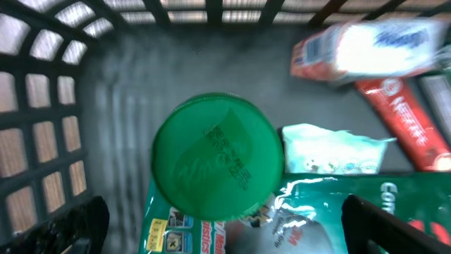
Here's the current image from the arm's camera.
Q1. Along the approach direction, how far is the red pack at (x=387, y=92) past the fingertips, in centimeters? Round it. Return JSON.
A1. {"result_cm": 11}

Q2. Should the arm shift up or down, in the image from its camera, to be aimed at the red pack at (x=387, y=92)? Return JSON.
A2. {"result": "up"}

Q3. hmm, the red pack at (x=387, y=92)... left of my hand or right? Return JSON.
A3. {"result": "right"}

